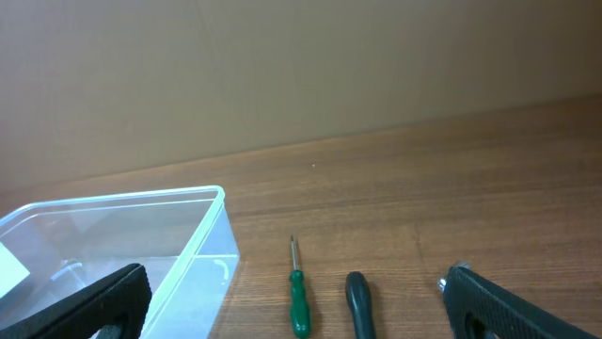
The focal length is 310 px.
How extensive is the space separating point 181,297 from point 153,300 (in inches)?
1.63

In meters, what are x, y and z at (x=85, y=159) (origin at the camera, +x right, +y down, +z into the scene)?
(-0.502, -0.021, 0.712)

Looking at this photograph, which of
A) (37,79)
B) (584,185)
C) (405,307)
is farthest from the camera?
(37,79)

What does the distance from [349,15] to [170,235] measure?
445 millimetres

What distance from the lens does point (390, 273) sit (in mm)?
311

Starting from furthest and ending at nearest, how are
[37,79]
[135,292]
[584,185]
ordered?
[37,79] → [584,185] → [135,292]

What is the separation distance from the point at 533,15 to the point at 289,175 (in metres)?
0.483

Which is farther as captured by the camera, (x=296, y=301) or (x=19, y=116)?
(x=19, y=116)

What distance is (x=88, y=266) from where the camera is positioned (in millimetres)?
425

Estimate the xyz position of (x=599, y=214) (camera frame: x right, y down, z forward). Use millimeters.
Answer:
(319, 49, 321)

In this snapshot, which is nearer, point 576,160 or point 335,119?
point 576,160

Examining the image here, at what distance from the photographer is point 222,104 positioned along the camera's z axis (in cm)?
61.7

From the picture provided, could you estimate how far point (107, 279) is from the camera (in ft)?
0.258

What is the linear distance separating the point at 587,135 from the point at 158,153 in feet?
2.569

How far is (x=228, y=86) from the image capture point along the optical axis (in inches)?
23.48

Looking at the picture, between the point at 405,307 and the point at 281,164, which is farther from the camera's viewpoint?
the point at 281,164

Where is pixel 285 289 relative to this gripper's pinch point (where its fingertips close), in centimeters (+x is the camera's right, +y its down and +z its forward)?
(-1.3, 9.3, 22.6)

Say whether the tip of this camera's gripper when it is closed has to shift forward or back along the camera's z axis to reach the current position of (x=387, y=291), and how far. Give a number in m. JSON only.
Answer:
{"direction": "forward", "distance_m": 0.199}

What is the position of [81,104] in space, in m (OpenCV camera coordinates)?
(-0.459, -0.136, 0.640)

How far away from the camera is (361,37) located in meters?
0.533

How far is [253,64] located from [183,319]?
451 mm

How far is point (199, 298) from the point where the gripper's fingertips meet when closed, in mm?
225

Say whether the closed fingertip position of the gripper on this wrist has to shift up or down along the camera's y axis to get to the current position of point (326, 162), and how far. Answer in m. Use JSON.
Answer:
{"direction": "up", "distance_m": 0.045}

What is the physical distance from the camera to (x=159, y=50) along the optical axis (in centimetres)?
57.1

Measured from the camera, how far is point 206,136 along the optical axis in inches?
25.86

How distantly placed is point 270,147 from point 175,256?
317 mm

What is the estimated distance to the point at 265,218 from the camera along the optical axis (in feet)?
1.430
